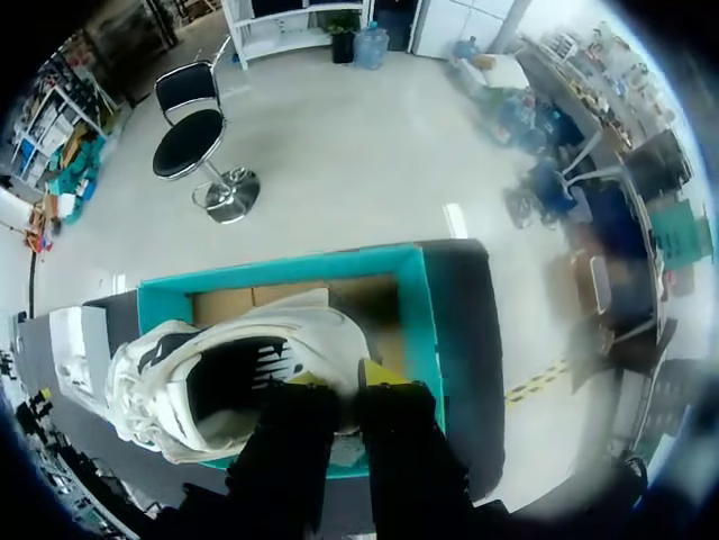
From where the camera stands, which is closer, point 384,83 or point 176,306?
point 176,306

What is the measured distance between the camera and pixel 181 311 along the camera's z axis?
1.132 ft

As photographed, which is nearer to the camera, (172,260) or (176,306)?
(176,306)

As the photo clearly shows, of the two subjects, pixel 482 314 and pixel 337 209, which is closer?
pixel 482 314

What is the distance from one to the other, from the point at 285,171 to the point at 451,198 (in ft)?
3.283

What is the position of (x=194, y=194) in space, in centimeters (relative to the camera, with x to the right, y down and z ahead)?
(-101.0, -50.8, 122.9)

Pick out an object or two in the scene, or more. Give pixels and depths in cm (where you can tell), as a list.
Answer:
- white shoe [226, 377]
- open teal shoebox [426, 305]: 26.6 cm

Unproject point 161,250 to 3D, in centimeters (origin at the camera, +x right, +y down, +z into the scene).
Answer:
(-126.9, -15.1, 120.5)

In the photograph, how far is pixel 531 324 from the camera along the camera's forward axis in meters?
1.152

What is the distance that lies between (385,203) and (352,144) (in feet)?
1.499

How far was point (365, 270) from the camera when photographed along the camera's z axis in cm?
35.9

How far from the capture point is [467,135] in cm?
138.2

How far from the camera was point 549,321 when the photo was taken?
3.780 ft

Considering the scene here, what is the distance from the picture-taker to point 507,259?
1219 millimetres

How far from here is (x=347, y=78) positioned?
57.35 inches

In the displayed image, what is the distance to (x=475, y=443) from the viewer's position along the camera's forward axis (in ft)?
1.197

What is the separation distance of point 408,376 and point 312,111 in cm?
168.5

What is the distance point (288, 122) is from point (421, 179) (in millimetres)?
982
